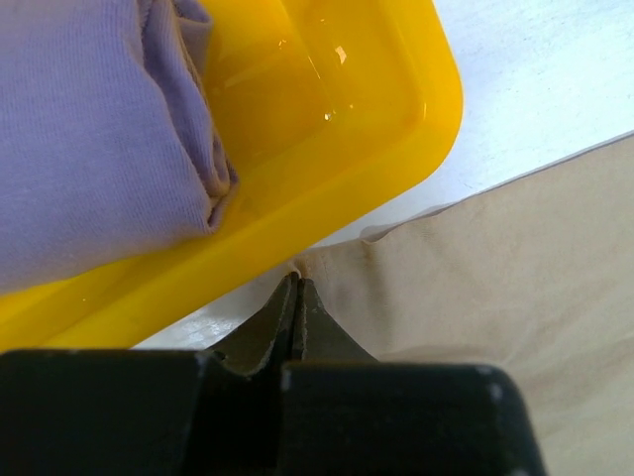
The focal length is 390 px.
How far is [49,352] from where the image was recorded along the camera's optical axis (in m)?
0.034

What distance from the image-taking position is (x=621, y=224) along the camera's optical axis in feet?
0.594

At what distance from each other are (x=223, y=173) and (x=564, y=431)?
23.2 centimetres

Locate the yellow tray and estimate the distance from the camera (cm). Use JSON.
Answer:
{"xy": [397, 148], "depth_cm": 9.1}

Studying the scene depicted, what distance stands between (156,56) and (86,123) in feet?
0.071

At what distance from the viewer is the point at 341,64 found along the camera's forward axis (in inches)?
4.85

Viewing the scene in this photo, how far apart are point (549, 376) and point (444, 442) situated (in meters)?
0.211

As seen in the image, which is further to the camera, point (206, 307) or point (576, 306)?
point (576, 306)

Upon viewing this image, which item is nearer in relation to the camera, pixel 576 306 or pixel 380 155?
pixel 380 155

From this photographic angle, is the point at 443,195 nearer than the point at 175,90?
No

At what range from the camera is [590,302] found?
7.53 inches

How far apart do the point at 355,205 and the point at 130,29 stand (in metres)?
0.059

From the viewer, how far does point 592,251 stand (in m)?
0.183

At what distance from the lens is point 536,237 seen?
17.5 centimetres

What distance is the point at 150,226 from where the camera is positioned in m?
0.086

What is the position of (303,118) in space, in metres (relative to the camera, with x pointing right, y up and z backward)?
(-0.004, 0.045, -0.143)

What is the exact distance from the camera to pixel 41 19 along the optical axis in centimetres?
7.4

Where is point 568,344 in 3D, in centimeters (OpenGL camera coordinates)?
(12.9, -5.3, -19.6)
